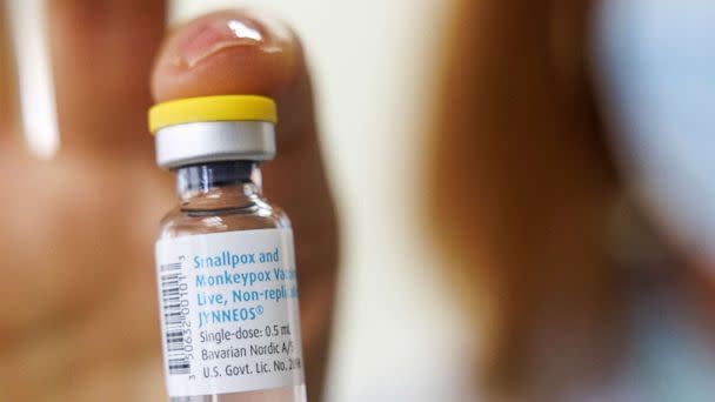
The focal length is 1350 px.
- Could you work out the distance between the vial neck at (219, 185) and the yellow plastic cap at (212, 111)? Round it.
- 1 cm
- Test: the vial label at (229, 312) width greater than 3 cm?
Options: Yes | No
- No
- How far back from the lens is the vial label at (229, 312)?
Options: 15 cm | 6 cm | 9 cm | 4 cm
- 15 cm
